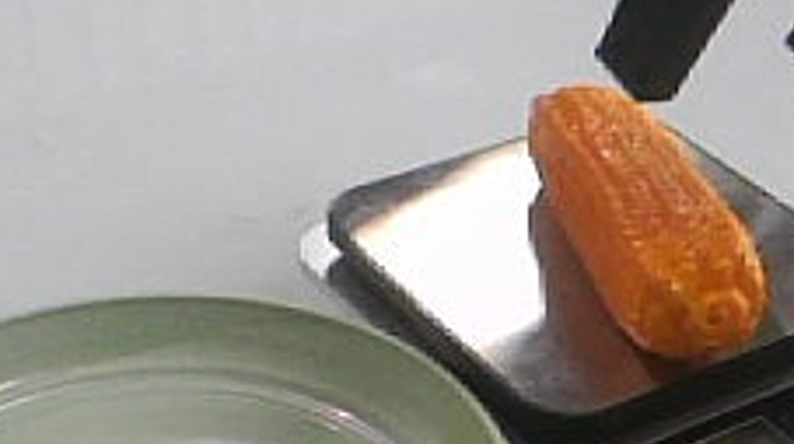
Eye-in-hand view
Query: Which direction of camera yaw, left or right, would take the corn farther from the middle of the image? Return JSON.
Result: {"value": "left"}
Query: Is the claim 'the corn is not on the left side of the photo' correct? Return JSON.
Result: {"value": "yes"}
